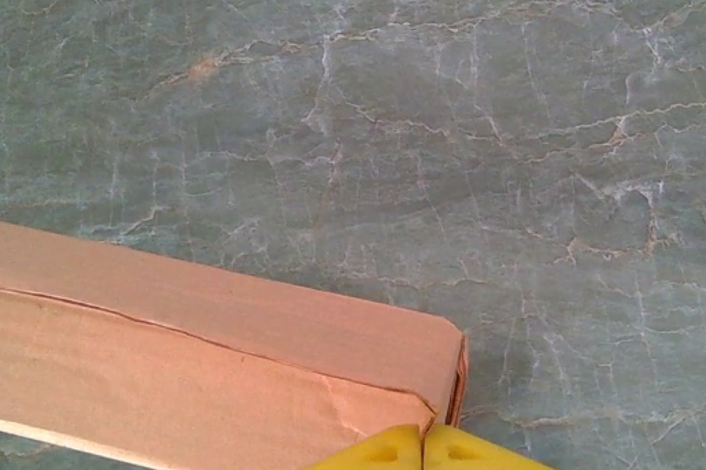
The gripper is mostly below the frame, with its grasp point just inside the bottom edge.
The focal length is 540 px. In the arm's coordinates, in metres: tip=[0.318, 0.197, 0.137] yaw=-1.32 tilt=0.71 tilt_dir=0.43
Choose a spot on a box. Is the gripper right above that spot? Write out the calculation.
Box: at (156, 362)
Going straight down, the gripper lands at: (470, 411)
Error right in the picture ≈ -0.057 m
Error up in the picture ≈ 0.016 m
Picture right, in the arm's axes = (cos(yaw), sin(yaw)) = (cos(-1.32), sin(-1.32)) = (0.248, -0.969)
Picture up, in the arm's axes = (-sin(yaw), cos(yaw)) = (0.969, 0.248)
Move = error right · picture right + error up · picture up = -0.057 · (0.248, -0.969) + 0.016 · (0.969, 0.248) = (0.001, 0.059) m
Target = tip + move = (0.318, 0.197) + (0.001, 0.059) = (0.319, 0.256) m
Length of the move = √(0.001² + 0.059²) = 0.059 m
Lined up (within 0.02 m)? 0.059 ≥ 0.02, so no
